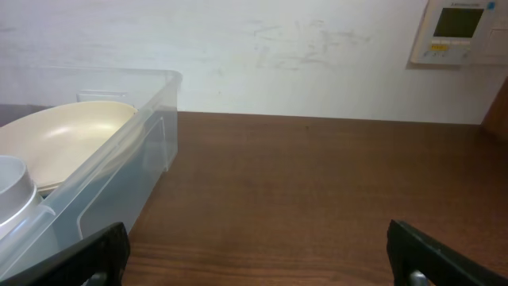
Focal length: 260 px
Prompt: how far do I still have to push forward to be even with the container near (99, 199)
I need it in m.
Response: 0.107 metres

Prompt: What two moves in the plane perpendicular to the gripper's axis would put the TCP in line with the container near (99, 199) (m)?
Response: left by 0.131 metres; down by 0.064 metres

